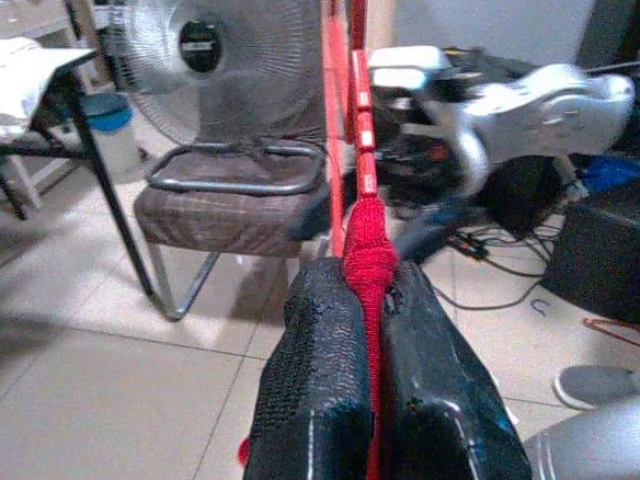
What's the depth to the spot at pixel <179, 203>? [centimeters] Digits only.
103.8
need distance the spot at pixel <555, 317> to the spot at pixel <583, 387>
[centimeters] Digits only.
21.8
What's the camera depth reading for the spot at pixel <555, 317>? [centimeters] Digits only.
113.7
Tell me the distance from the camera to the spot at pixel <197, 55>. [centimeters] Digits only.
90.9
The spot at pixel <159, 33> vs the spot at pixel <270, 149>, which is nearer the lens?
spot at pixel <159, 33>
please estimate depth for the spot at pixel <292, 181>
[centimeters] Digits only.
106.1
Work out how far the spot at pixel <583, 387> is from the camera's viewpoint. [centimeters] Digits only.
95.9
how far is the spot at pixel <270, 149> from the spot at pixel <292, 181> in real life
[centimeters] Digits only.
14.6
